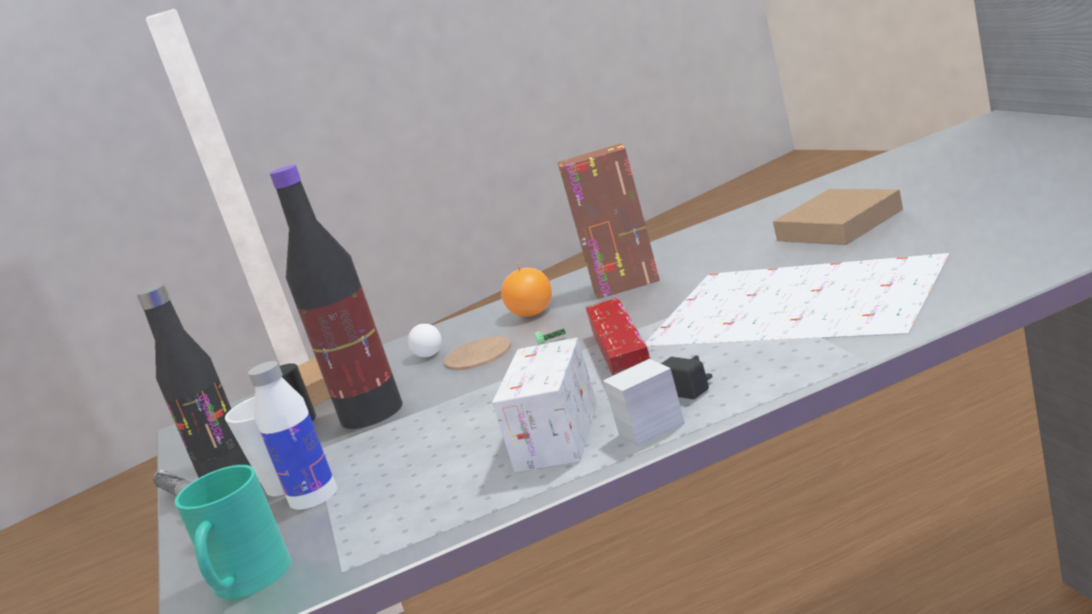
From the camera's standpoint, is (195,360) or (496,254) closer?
(195,360)

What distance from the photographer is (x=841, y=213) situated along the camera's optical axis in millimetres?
1420

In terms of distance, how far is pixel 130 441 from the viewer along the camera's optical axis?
3.988 meters

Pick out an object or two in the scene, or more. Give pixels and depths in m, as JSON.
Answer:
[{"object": "box", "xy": [838, 216], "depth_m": 1.414}]

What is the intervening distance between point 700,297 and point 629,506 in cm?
150.1

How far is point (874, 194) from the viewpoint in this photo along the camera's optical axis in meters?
1.453

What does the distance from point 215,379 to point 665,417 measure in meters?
0.491

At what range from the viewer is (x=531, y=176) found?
187.50 inches

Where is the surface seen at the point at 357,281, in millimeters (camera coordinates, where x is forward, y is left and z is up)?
(1253, 211, 28)

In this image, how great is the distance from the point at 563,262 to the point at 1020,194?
11.589ft

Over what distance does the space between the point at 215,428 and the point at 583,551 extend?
157.6 centimetres

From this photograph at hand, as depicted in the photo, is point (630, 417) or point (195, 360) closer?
point (630, 417)

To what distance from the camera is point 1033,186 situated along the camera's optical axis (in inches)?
55.15

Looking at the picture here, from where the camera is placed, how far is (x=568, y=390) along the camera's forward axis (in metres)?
1.053

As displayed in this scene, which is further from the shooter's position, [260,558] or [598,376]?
[598,376]

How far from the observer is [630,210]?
1.429m

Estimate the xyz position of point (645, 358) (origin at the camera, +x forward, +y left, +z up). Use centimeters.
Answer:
(116.7, -10.4, -5.4)

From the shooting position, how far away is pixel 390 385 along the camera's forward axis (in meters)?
1.283
